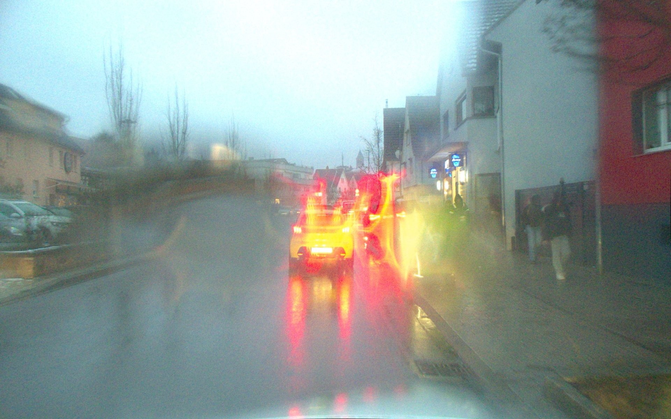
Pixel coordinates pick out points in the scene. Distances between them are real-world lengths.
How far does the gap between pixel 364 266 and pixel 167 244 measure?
8197mm

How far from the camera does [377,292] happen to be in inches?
404

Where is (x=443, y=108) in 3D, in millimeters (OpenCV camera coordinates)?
(5553, -5067, 30649)

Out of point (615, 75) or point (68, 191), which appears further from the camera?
point (68, 191)

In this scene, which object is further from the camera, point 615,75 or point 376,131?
point 376,131

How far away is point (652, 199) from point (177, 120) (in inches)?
761

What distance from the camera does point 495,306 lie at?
8.44m

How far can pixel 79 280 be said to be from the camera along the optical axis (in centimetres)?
1123

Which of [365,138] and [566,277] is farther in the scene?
[365,138]

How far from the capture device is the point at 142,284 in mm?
11104

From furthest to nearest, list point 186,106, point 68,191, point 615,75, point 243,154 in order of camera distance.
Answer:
1. point 68,191
2. point 243,154
3. point 186,106
4. point 615,75

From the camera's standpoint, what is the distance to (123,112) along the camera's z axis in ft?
60.2

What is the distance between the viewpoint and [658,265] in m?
10.2

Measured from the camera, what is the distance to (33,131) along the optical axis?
147ft

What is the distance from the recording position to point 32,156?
4236cm

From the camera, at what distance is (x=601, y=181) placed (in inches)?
455

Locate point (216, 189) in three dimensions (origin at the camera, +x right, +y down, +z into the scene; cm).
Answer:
(-1447, -184, 6584)

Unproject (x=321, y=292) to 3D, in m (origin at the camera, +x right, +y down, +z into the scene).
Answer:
(-0.49, 2.05, 14.06)

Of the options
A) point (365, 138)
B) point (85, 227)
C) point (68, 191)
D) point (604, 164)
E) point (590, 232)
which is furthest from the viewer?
point (68, 191)

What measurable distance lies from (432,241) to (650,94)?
5.00 meters

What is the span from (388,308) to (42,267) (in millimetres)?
7009

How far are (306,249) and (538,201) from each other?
5869 mm

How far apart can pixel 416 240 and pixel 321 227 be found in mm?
3904
